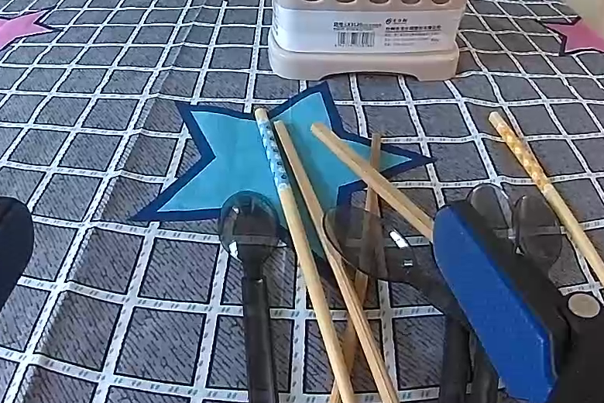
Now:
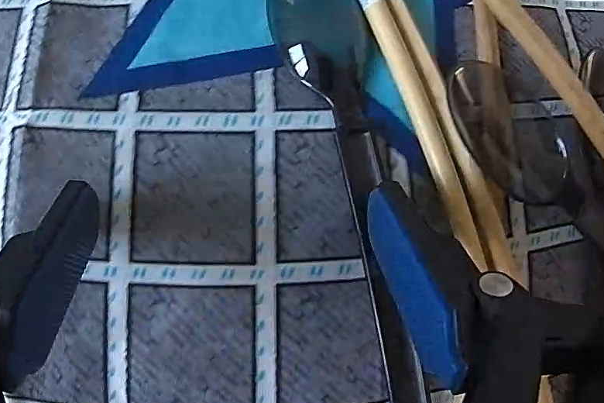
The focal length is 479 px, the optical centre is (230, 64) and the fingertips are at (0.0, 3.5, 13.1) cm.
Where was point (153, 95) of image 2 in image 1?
[167, 224]
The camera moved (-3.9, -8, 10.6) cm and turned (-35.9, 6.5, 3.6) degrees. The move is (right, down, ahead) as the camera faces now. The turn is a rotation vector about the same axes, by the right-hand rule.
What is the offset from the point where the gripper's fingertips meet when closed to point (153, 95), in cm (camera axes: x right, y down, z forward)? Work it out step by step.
Same point in image 1: (167, 224)
Lens distortion: small
Corrected for the turn = (167, 224) rotated by (35.9, -6.5, -3.6) degrees = (110, -81)
Disparity in y = -81 - 95 = -176 px
Pixels from centre = -81 - 64 = -145 px
Depth = (focal length * move down - pixels from centre * move ahead) / disparity = (479 * (-8) - (-145) * 10.6) / (-176) = (-3832 - (-1537)) / (-176) = -2295 / (-176) = 13.0 cm
Right of the camera = (x - centre x) * depth / focal length = (153 - 230) * 13.0 / 479 = -2.1 cm
Down from the camera = (y - centre y) * depth / focal length = (95 - 64) * 13.0 / 479 = 0.8 cm
From the fingertips = (right, down, depth) - fingertips = (-2.1, 0.8, 13.0) - (0.0, 3.5, 13.1) = (-2.1, -2.7, -0.1) cm
Between the fingers? no
